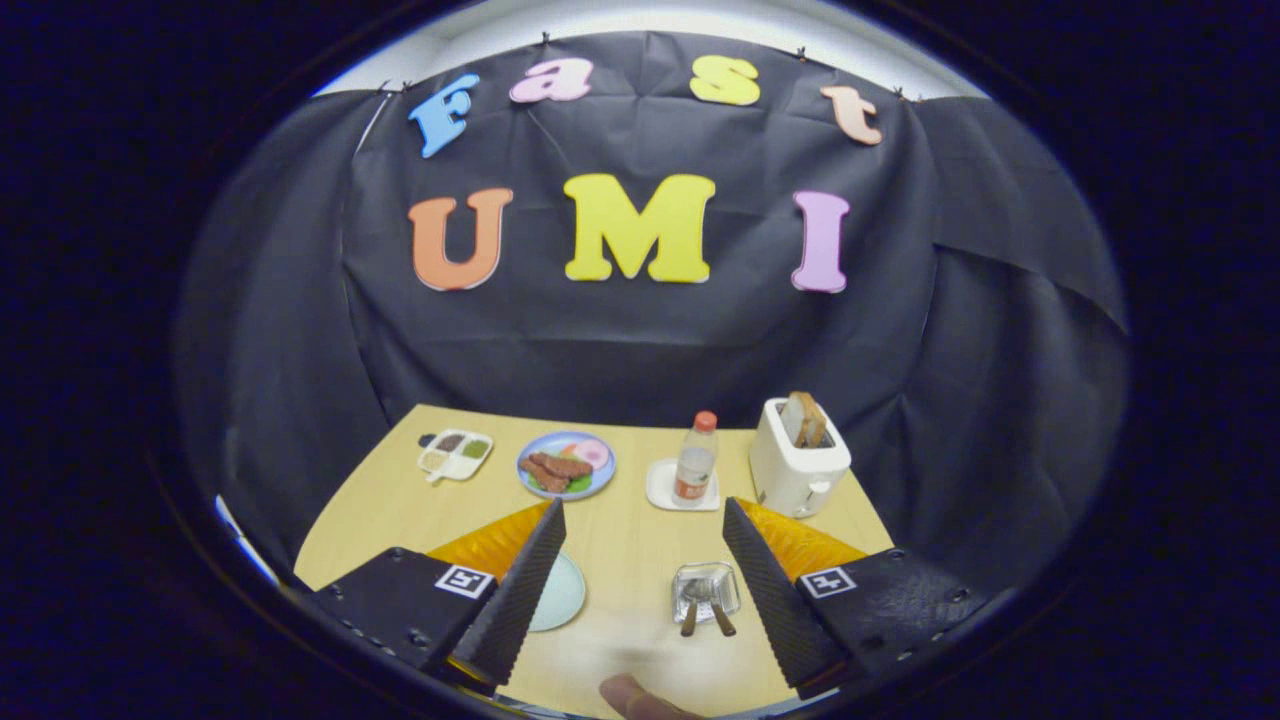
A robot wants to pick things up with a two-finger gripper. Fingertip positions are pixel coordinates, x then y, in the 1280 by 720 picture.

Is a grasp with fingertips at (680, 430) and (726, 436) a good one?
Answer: Yes

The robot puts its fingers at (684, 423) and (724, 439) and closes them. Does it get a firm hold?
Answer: Yes

